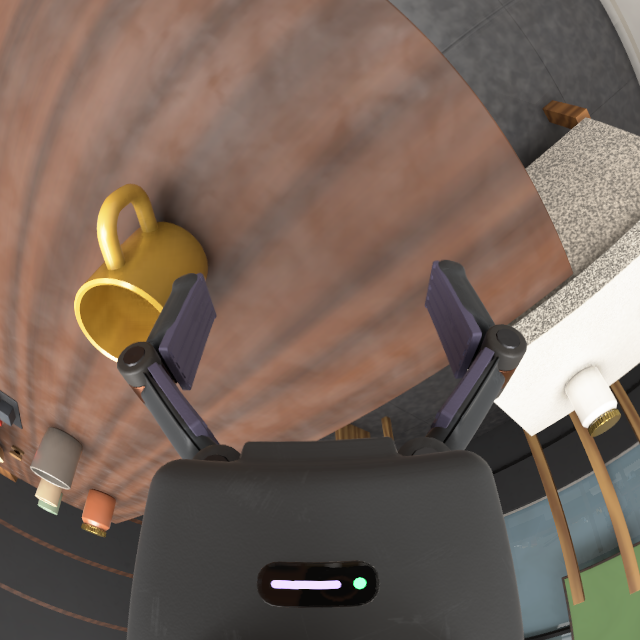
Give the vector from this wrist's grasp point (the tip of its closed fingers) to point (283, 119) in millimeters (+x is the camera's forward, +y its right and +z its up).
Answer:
(19, -20, 99)

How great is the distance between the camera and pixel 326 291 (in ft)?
0.774

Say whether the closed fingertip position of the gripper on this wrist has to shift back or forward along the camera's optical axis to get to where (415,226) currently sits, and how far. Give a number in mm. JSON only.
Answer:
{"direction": "forward", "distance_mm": 65}

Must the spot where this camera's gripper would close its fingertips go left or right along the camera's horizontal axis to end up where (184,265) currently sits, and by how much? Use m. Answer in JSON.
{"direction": "left", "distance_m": 0.080}

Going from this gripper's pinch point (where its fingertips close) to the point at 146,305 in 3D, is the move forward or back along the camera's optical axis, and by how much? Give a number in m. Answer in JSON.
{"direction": "forward", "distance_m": 0.077}

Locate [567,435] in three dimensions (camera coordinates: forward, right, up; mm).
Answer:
(1533, 1603, -748)

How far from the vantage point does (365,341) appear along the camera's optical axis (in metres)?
0.271

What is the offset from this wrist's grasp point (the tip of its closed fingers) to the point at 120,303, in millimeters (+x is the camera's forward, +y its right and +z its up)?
(57, -139, -3)

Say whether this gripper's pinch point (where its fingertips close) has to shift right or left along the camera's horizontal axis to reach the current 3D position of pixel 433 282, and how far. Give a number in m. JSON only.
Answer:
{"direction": "right", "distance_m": 0.048}

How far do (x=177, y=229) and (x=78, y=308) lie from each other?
0.081 meters

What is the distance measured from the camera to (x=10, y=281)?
8.42 inches

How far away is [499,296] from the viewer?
0.240 metres

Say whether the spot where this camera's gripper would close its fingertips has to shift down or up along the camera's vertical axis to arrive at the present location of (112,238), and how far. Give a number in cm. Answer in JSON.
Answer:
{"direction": "up", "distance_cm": 2.6}

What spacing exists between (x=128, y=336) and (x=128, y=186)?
0.099m

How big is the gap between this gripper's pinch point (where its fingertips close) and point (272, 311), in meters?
0.118

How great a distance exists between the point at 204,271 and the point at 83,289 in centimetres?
8.5

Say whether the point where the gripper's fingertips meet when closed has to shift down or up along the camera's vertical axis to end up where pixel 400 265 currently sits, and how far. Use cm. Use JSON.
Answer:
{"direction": "up", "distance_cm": 2.5}

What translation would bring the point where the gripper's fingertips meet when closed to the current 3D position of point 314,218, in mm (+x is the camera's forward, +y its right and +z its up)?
(62, -3, 51)

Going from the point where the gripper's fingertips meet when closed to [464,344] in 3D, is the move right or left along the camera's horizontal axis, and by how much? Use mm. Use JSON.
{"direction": "right", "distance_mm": 50}

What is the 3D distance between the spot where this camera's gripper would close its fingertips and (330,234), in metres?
0.082
